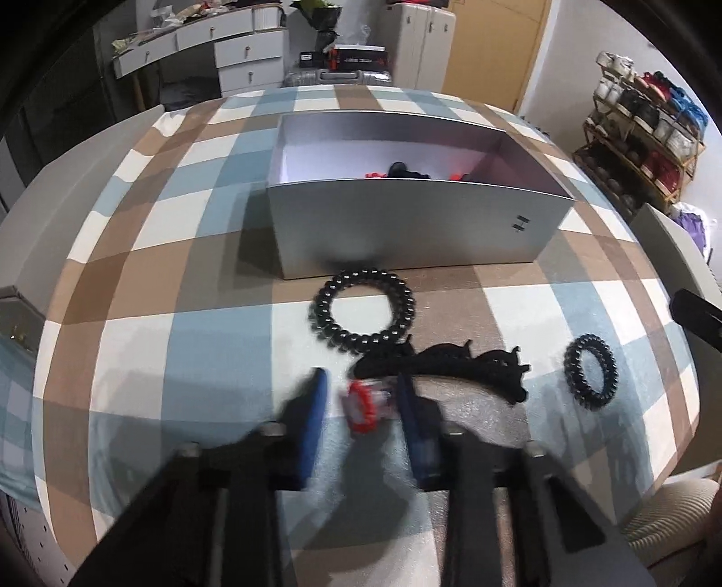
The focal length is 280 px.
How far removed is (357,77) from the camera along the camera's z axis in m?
0.873

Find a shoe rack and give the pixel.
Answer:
[641,134]

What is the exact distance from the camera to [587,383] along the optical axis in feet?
0.430

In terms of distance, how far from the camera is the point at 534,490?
0.049 metres

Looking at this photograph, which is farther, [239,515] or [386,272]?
[386,272]

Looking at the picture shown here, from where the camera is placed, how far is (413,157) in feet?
0.643

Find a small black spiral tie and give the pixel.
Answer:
(590, 370)

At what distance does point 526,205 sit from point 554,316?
0.081 metres

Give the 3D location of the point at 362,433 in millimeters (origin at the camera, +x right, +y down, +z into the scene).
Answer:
(0, 56, 117)

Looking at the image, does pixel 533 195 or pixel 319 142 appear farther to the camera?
pixel 319 142

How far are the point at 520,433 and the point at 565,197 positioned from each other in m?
0.140

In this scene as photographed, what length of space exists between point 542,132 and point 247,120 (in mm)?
1944

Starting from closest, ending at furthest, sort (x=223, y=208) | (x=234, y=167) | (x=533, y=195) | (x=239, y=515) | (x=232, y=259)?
(x=239, y=515), (x=533, y=195), (x=232, y=259), (x=223, y=208), (x=234, y=167)

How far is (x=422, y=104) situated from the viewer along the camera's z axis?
1.183 ft

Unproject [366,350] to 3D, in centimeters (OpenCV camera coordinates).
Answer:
(0.2, 2.0, 13.2)

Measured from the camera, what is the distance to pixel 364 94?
365 millimetres

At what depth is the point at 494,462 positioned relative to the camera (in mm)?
62

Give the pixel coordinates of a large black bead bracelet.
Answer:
(361,310)

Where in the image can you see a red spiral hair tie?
(363, 406)

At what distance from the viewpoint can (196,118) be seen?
0.299m

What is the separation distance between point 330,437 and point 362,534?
0.049m

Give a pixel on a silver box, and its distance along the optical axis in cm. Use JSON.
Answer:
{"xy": [406, 225], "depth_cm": 13.5}
